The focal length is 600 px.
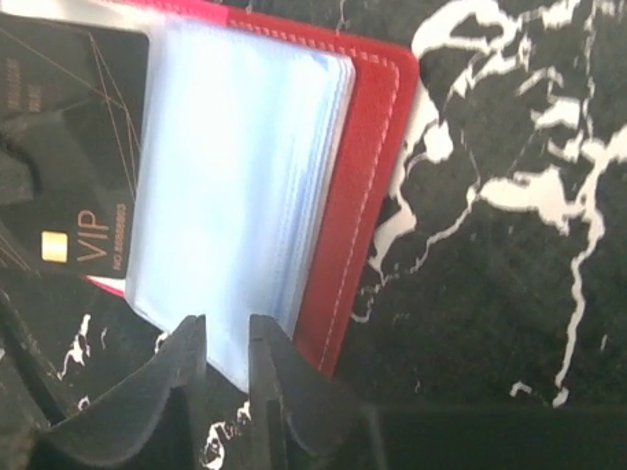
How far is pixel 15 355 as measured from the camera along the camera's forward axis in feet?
0.912

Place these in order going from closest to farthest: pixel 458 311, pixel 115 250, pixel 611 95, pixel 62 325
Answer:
pixel 611 95 → pixel 458 311 → pixel 115 250 → pixel 62 325

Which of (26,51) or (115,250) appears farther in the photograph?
(115,250)

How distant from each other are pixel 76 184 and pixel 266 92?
0.075 meters

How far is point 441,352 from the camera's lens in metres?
0.147

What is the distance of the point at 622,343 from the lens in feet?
0.411

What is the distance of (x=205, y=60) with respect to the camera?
0.529 feet

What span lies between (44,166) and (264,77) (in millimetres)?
80

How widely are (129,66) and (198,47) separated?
0.026 metres

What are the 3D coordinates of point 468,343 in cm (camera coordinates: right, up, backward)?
(3.5, -2.5, -14.3)

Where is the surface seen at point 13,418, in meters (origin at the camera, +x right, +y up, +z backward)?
(-0.156, -0.096, -0.289)

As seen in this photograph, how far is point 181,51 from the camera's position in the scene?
0.166 metres

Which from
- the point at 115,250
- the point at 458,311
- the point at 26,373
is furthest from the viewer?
the point at 26,373

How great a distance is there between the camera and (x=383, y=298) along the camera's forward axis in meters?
0.154

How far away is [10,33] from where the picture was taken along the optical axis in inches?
6.39

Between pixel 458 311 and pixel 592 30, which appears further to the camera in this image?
pixel 458 311

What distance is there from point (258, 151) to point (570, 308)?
0.081m

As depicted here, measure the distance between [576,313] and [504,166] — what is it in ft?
0.110

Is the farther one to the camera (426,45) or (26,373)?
(26,373)

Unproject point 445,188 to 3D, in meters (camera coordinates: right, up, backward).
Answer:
(0.029, 0.011, -0.140)

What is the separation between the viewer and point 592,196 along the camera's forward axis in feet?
0.408

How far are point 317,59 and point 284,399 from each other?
0.085 meters

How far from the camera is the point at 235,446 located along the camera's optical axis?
0.193 metres
